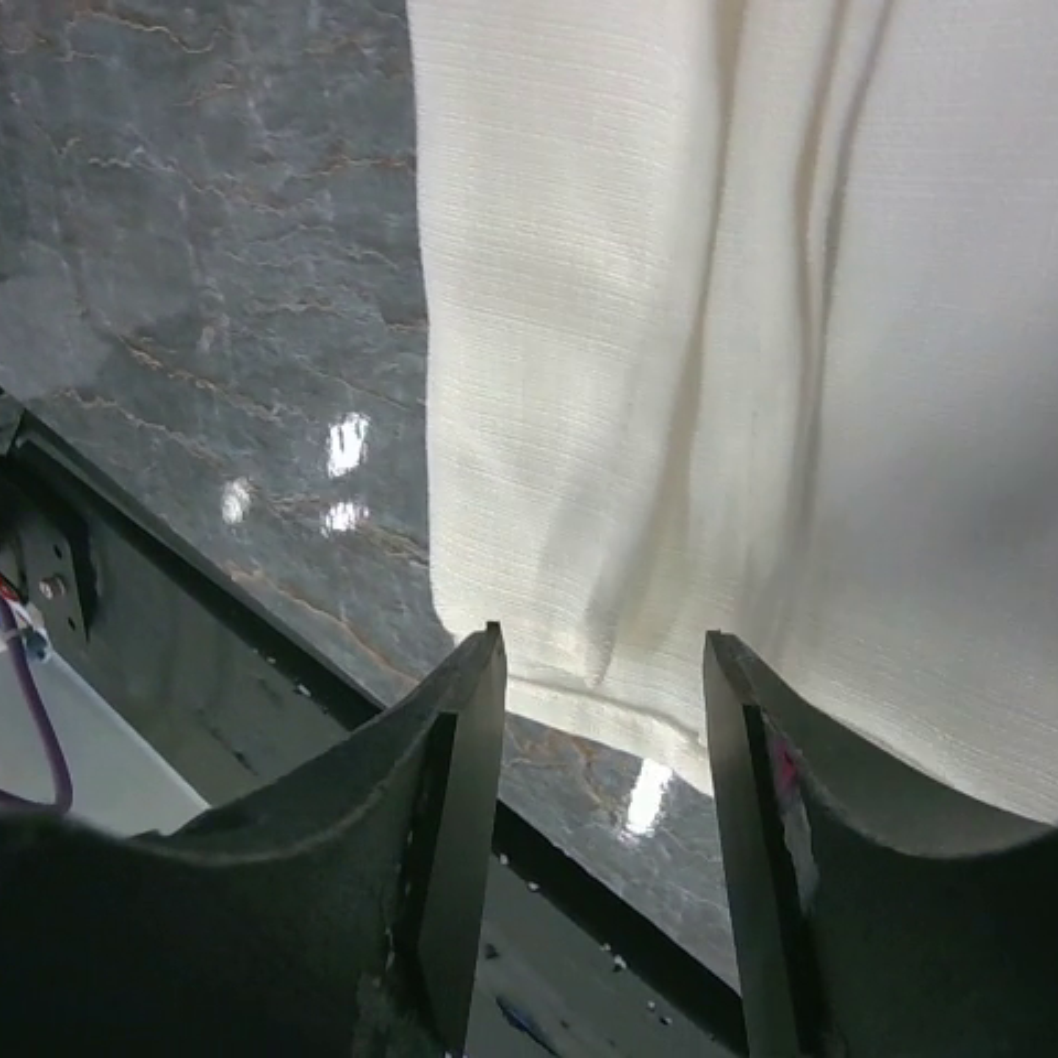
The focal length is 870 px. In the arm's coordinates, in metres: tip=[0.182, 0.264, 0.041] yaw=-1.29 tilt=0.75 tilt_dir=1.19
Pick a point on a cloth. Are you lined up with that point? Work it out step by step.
Cloth: pixel (880, 336)
Where the gripper would land if lowered vertically: (688, 589)
Offset right in the picture ≈ 0.031 m
Offset up in the picture ≈ 0.053 m
Picture right, in the arm's axes = (cos(yaw), sin(yaw)) = (cos(-1.29), sin(-1.29)) = (0.277, -0.961)
Picture up, in the arm's axes = (-sin(yaw), cos(yaw)) = (0.961, 0.277)
Move = offset right × picture right + offset up × picture up = 0.031 × (0.277, -0.961) + 0.053 × (0.961, 0.277) = (0.060, -0.015) m
New position = tip + move = (0.182, 0.264) + (0.060, -0.015) = (0.242, 0.249) m
Length of the move = √(0.060² + (-0.015)²) = 0.062 m
Lined up (within 0.02 m)? 0.062 ≥ 0.02, so no
